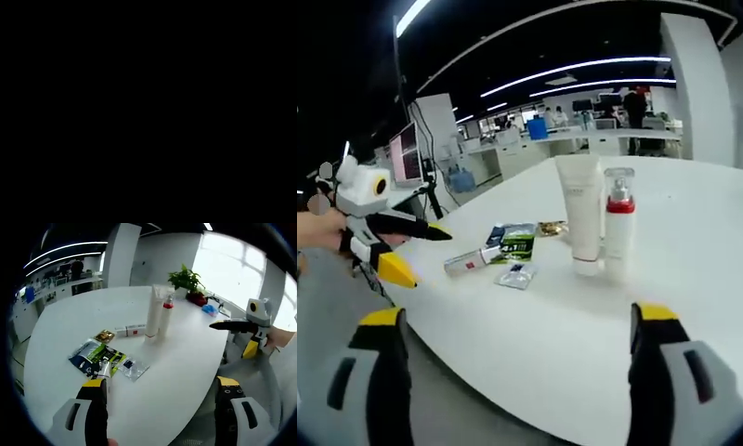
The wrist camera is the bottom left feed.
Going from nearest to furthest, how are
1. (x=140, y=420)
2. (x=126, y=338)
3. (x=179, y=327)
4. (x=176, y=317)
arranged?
(x=140, y=420) < (x=126, y=338) < (x=179, y=327) < (x=176, y=317)

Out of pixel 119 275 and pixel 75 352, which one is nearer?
pixel 75 352

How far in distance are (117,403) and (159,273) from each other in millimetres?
3010

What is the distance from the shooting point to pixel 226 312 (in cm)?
118.4

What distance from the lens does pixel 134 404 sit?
166 mm

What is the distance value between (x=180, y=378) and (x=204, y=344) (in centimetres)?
21.4

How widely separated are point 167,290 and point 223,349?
1.192 feet

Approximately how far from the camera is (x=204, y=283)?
6.049 feet

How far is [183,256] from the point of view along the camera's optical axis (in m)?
1.807

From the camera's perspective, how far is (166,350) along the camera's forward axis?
1.033 feet

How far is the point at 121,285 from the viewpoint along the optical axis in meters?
2.446

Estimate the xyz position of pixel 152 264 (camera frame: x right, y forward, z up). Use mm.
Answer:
(-149, 2382, 2205)

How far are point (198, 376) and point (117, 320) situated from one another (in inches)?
15.04

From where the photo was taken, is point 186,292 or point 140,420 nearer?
point 140,420

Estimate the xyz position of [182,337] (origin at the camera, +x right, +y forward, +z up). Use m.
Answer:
(0.103, 0.399, 0.002)

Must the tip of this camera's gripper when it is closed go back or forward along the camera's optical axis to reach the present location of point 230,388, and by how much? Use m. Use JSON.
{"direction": "back", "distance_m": 0.053}

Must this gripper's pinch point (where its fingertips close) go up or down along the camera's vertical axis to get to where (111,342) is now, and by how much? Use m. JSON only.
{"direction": "up", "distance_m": 0.034}

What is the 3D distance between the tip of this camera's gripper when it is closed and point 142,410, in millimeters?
108

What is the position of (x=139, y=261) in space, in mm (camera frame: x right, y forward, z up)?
(-639, 2548, 2597)

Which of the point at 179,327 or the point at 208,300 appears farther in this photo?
the point at 208,300

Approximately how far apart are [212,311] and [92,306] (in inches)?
35.58

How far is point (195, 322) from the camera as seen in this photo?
54.7 cm

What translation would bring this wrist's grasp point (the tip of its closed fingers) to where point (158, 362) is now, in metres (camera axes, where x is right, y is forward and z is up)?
(0.006, 0.147, -0.020)

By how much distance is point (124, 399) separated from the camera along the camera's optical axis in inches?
6.65

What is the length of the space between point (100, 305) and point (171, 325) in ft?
1.423

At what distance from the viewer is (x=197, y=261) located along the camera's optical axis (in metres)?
1.676

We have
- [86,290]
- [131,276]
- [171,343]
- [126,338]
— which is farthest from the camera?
[131,276]
